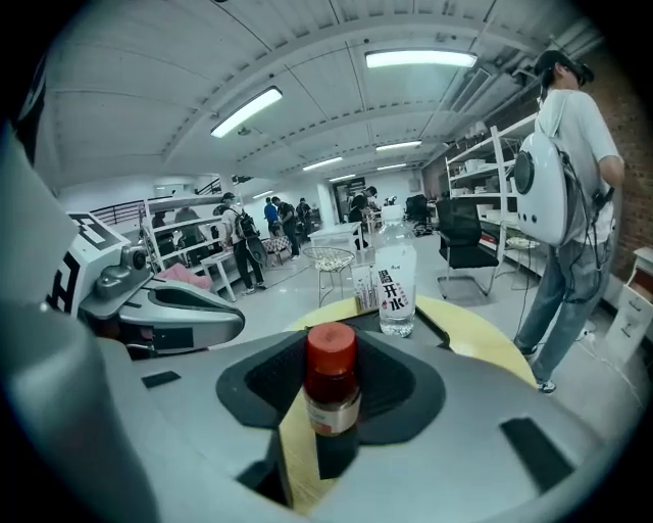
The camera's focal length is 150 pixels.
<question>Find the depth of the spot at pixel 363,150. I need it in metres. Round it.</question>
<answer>4.3 m</answer>
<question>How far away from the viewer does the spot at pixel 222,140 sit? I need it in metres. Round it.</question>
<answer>2.3 m</answer>
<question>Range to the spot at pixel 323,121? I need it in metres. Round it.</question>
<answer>2.6 m</answer>
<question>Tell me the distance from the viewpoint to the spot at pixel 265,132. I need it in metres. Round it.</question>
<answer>2.5 m</answer>
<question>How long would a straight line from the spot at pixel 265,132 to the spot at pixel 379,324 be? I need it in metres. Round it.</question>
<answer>3.8 m</answer>
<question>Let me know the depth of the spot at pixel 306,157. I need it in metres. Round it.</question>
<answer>4.3 m</answer>
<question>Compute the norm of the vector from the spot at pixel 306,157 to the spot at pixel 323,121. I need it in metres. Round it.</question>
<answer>1.9 m</answer>
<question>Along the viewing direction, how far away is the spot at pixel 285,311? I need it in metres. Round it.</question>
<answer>1.9 m</answer>
